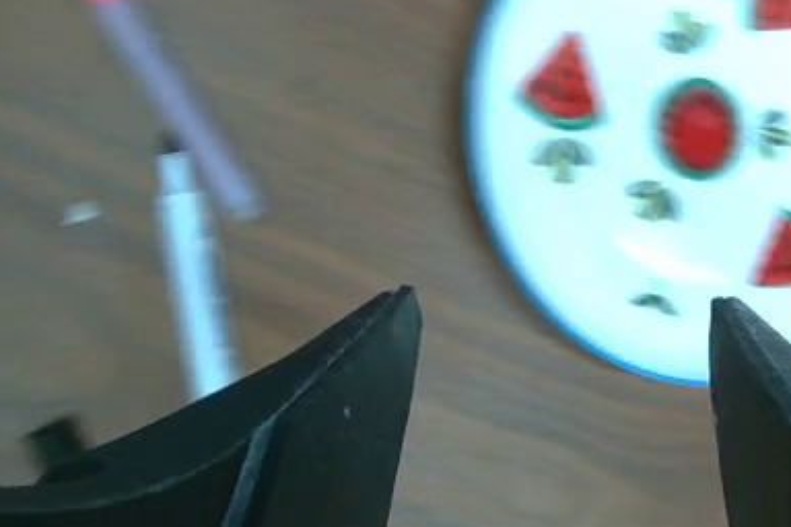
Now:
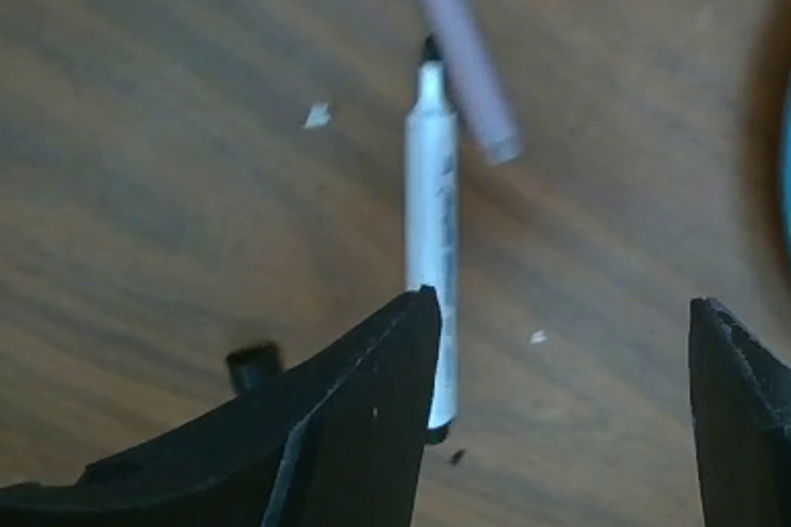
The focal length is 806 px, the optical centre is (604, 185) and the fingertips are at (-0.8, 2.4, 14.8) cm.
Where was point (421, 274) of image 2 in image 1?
[193, 327]
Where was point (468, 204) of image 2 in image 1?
[230, 261]
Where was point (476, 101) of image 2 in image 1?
[217, 177]
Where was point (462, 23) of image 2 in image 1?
[196, 117]
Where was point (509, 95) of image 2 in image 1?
[248, 168]
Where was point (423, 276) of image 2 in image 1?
[195, 329]
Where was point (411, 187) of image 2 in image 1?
[168, 256]
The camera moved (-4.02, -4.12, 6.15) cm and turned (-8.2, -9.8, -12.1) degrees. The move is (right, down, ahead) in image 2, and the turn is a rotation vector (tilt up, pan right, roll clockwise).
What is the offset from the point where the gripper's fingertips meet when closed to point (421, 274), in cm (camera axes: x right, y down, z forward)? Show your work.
Match in image 1: (193, 327)
Lens distortion: small
Corrected for the turn = (193, 327) rotated by (8.2, 9.8, 12.1) degrees = (349, 137)
Parallax in y = 137 - 274 = -137 px
Pixels from centre = 137 - 185 = -48 px
Depth = (focal length * move down - pixels from centre * move ahead) / parallax = (806 * (-4.12) - (-48) * 6.15) / (-137) = (-3320.72 - (-295.2)) / (-137) = -3025.52 / (-137) = 22.1 cm
Right of the camera = (x - centre x) * depth / focal length = (421 - 604) * 22.1 / 806 = -5.0 cm
Down from the camera = (y - centre y) * depth / focal length = (274 - 185) * 22.1 / 806 = 2.4 cm
Offset = (right, down, depth) - fingertips = (-5.0, 2.4, 22.1) - (-0.8, 2.4, 14.8) = (-4.2, 0.0, 7.3) cm
Between the fingers? no
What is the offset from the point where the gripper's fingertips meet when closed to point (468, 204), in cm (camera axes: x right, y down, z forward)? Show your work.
Match in image 1: (230, 261)
Lens distortion: small
Corrected for the turn = (230, 261) rotated by (8.2, 9.8, 12.1) degrees = (390, 83)
Parallax in y = 83 - 204 = -121 px
Pixels from centre = 83 - 185 = -102 px
Depth = (focal length * move down - pixels from centre * move ahead) / parallax = (806 * (-4.12) - (-102) * 6.15) / (-121) = (-3320.72 - (-627.3)) / (-121) = -2693.42 / (-121) = 22.3 cm
Right of the camera = (x - centre x) * depth / focal length = (468 - 604) * 22.3 / 806 = -3.8 cm
Down from the camera = (y - centre y) * depth / focal length = (204 - 185) * 22.3 / 806 = 0.5 cm
Offset = (right, down, depth) - fingertips = (-3.8, 0.5, 22.3) - (-0.8, 2.4, 14.8) = (-3.0, -1.9, 7.5) cm
Between the fingers? no
